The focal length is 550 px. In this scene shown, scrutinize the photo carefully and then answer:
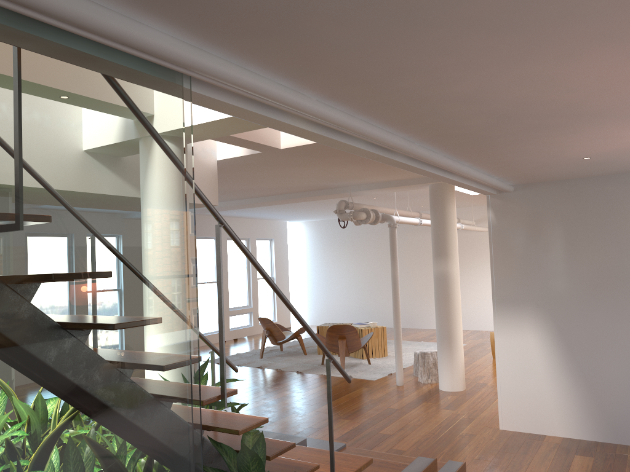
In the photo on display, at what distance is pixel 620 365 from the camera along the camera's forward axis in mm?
4735

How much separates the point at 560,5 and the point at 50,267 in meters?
1.47

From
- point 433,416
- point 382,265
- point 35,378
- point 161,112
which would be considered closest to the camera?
point 35,378

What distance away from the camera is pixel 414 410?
6.04 meters

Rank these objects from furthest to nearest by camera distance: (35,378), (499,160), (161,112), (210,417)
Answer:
(499,160) → (210,417) → (161,112) → (35,378)

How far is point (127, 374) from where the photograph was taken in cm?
146

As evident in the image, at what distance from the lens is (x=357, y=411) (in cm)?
609

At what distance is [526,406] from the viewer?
16.8 feet

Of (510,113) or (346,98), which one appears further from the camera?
(510,113)

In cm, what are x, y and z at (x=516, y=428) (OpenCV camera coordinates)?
(191, 183, 518)

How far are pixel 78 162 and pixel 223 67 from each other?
0.57m

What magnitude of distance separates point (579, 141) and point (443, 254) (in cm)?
369

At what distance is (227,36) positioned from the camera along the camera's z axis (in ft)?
5.18

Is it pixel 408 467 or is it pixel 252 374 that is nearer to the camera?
pixel 408 467

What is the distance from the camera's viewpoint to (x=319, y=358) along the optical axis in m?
9.46

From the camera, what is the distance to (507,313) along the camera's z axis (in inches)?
206

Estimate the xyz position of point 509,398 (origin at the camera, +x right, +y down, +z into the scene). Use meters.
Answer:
(1.86, 1.56, 5.22)

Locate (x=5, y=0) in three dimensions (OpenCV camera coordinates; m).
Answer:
(-0.68, -0.52, 1.20)

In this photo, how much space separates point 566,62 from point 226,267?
1096 centimetres

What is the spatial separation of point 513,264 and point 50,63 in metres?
4.70

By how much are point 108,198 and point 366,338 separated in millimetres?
7529

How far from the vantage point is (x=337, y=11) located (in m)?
1.45

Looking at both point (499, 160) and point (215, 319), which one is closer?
point (499, 160)
